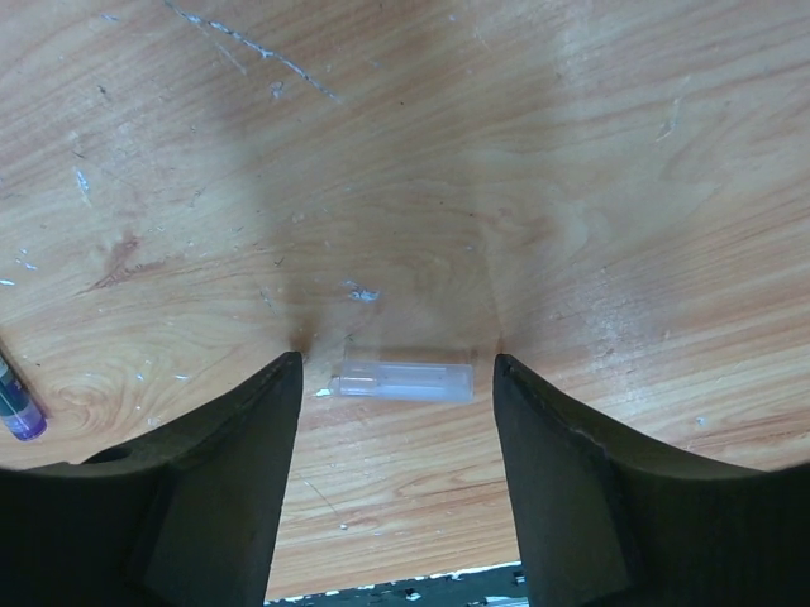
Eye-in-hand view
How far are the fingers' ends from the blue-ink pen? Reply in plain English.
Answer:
The distance from the fingertips to the blue-ink pen is 12.3 centimeters.
